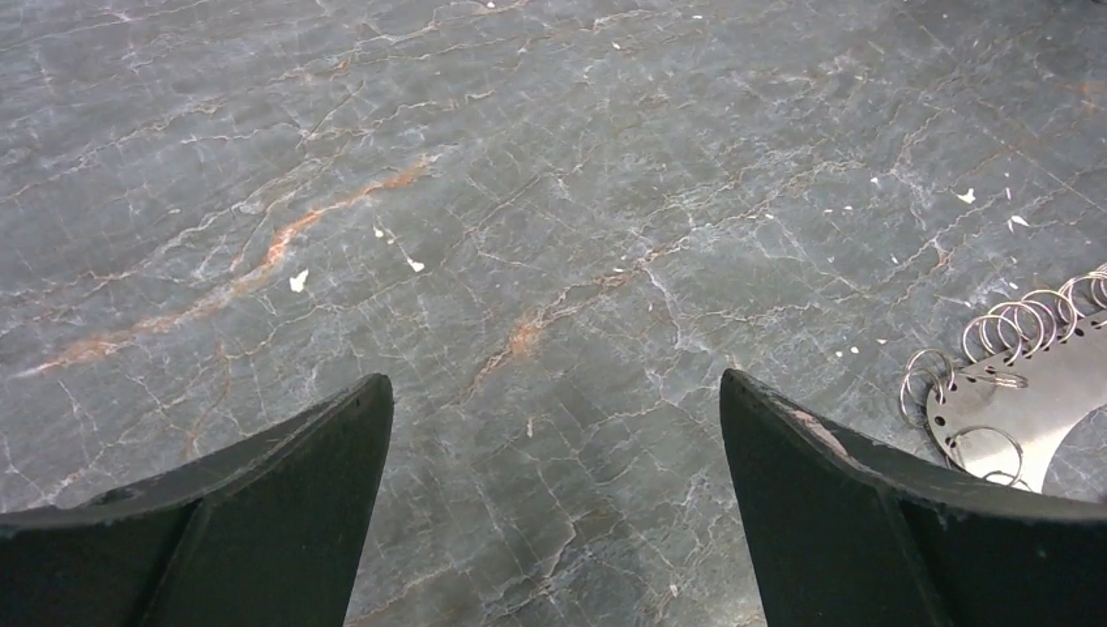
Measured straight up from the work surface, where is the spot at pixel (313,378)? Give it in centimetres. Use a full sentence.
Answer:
Relative to the work surface, the height of the spot at pixel (313,378) is 0.0 cm.
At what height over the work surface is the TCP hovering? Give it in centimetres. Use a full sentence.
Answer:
The tool tip's height over the work surface is 6.1 cm.
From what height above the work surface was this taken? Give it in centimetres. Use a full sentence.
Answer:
The lens's height over the work surface is 20.0 cm.
